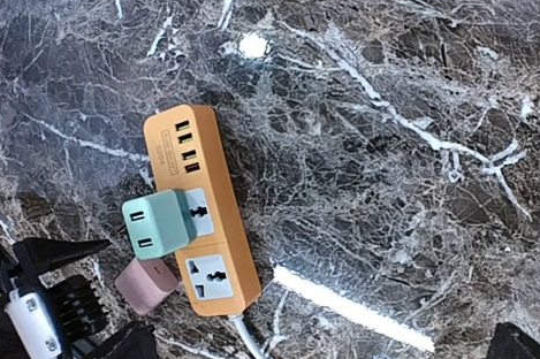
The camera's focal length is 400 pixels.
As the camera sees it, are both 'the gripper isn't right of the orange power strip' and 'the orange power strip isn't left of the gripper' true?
no

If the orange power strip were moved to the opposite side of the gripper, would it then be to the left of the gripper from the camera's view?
no

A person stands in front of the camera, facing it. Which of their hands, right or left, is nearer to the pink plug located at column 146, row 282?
right

